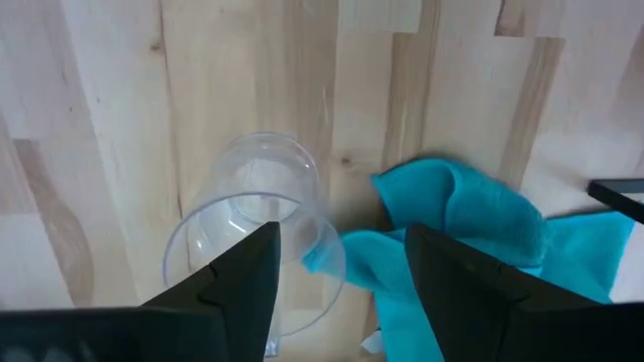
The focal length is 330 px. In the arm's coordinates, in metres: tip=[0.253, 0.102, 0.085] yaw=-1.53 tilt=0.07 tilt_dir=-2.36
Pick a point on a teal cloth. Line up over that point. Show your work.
Teal cloth: at (437, 194)
Where the gripper would land: (330, 146)
Gap right in the image ~ 0.069 m
Gap up in the image ~ -0.031 m
Image right, in the arm's axes = (cos(yaw), sin(yaw)) = (cos(-1.53), sin(-1.53)) = (0.041, -0.999)
Image up, in the arm's axes = (-sin(yaw), cos(yaw)) = (0.999, 0.041)
Move = gap right * image right + gap up * image up = 0.069 * (0.041, -0.999) + (-0.031) * (0.999, 0.041) = (-0.028, -0.070) m
New position = tip + move = (0.253, 0.102) + (-0.028, -0.070) = (0.225, 0.032) m
Distance to move = sqrt((-0.028)**2 + (-0.070)**2) = 0.075 m
Lined up to begin with (within 0.02 m)? 0.075 >= 0.02, so no
